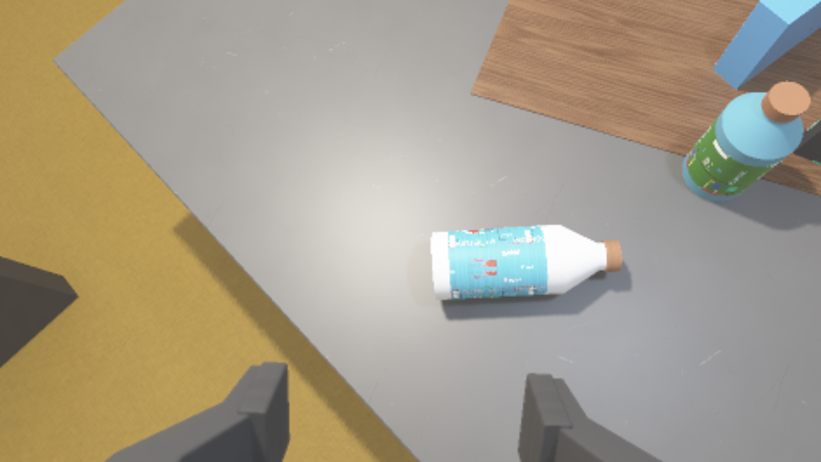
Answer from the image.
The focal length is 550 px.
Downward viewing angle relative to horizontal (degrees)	71
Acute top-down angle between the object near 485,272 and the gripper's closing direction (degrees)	4
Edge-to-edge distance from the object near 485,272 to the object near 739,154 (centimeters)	10.8
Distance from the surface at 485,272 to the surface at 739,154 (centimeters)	24.1
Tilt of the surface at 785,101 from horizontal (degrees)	1
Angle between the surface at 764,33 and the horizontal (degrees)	90
